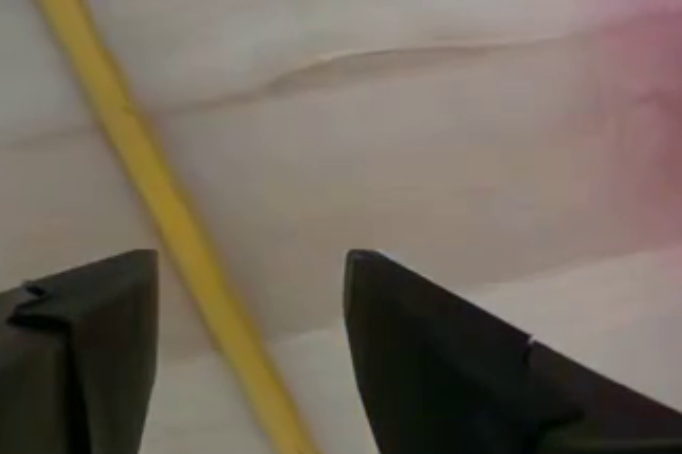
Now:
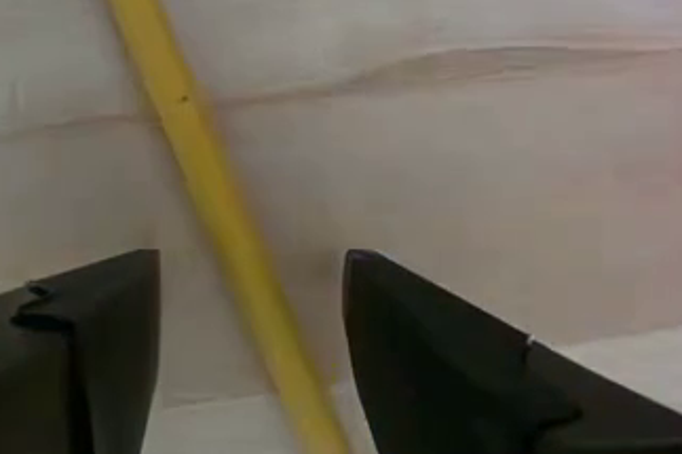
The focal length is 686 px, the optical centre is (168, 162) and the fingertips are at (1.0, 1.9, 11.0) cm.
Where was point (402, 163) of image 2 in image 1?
[315, 152]
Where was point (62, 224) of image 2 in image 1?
[33, 225]
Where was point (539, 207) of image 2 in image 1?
[433, 180]
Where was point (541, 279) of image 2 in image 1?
[443, 239]
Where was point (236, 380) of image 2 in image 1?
[185, 346]
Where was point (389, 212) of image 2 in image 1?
[311, 193]
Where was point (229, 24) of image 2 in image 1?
[157, 47]
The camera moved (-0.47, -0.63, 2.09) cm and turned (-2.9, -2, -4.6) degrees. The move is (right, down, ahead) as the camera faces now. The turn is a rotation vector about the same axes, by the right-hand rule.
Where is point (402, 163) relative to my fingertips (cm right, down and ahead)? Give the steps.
Match in image 1: (315, 152)
Lens distortion: small
Corrected for the turn = (315, 152) rotated by (2.9, 2, 4.6) degrees = (342, 130)
Disparity in x = 342 − 402 = -60 px
Pixels from centre = 342 − 168 = 174 px
Depth = (focal length × move right − pixels from centre × move ahead) / disparity = (686 × (-0.47) − 174 × 2.09) / (-60) = (-322.42 − 363.66) / (-60) = -686.08 / (-60) = 11.4 cm
Right of the camera = (x − centre x) × depth / focal length = (402 − 168) × 11.4 / 686 = 3.9 cm
Down from the camera = (y − centre y) × depth / focal length = (163 − 162) × 11.4 / 686 = 0.0 cm
From the fingertips = (right, down, depth) − fingertips = (3.9, 0.0, 11.4) − (1.0, 1.9, 11.0) = (2.9, -1.9, 0.4) cm
Between the fingers? maybe
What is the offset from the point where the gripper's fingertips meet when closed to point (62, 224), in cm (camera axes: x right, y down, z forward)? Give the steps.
Match in image 1: (33, 225)
Lens distortion: small
Corrected for the turn = (33, 225) rotated by (2.9, 2, 4.6) degrees = (55, 180)
Disparity in y = 180 − 224 = -44 px
Pixels from centre = 180 − 162 = 18 px
Depth = (focal length × move down − pixels from centre × move ahead) / disparity = (686 × (-0.63) − 18 × 2.09) / (-44) = (-432.18 − 37.62) / (-44) = -469.8 / (-44) = 10.7 cm
Right of the camera = (x − centre x) × depth / focal length = (62 − 168) × 10.7 / 686 = -1.7 cm
Down from the camera = (y − centre y) × depth / focal length = (224 − 162) × 10.7 / 686 = 1.0 cm
From the fingertips = (right, down, depth) − fingertips = (-1.7, 1.0, 10.7) − (1.0, 1.9, 11.0) = (-2.7, -0.9, -0.3) cm
Between the fingers? maybe
